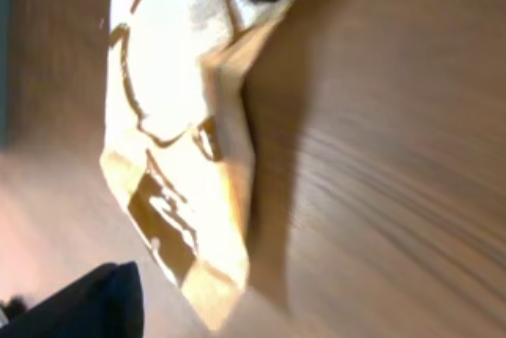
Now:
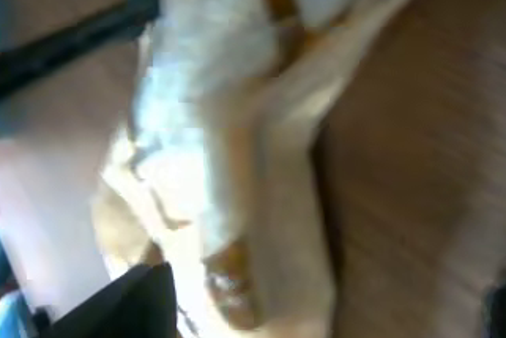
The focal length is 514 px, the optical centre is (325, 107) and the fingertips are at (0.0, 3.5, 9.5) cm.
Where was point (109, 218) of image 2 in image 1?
[114, 166]
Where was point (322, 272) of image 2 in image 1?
[247, 144]
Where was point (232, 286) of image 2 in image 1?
[208, 138]
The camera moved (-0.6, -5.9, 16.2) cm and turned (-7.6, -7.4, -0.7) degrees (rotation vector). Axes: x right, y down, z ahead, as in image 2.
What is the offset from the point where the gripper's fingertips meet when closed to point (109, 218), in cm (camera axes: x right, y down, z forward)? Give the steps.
Same point in image 1: (114, 166)
Lens distortion: small
Without the rotation = (114, 166) rotated by (7.6, 7.4, 0.7) degrees = (189, 94)
Disparity in y = 94 - 218 = -124 px
Pixels from centre = 94 - 107 = -13 px
Depth = (focal length · move down - pixels from centre · move ahead) / disparity = (514 · (-5.9) - (-13) · 16.2) / (-124) = (-3032.6 - (-210.6)) / (-124) = -2822 / (-124) = 22.8 cm
Right of the camera = (x - centre x) · depth / focal length = (109 - 325) · 22.8 / 514 = -9.6 cm
Down from the camera = (y - centre y) · depth / focal length = (218 - 107) · 22.8 / 514 = 4.9 cm
From the fingertips = (right, down, depth) - fingertips = (-9.6, 4.9, 22.8) - (0.0, 3.5, 9.5) = (-9.6, 1.4, 13.3) cm
Between the fingers? no
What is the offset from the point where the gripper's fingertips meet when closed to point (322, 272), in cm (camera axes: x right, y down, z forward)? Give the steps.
Same point in image 1: (247, 144)
Lens distortion: small
Without the rotation = (247, 144) rotated by (7.6, 7.4, 0.7) degrees = (314, 75)
Disparity in y = 75 - 272 = -197 px
Pixels from centre = 75 - 107 = -32 px
Depth = (focal length · move down - pixels from centre · move ahead) / disparity = (514 · (-5.9) - (-32) · 16.2) / (-197) = (-3032.6 - (-518.4)) / (-197) = -2514.2 / (-197) = 12.8 cm
Right of the camera = (x - centre x) · depth / focal length = (322 - 325) · 12.8 / 514 = -0.1 cm
Down from the camera = (y - centre y) · depth / focal length = (272 - 107) · 12.8 / 514 = 4.1 cm
From the fingertips = (right, down, depth) - fingertips = (-0.1, 4.1, 12.8) - (0.0, 3.5, 9.5) = (-0.1, 0.6, 3.3) cm
Between the fingers? no
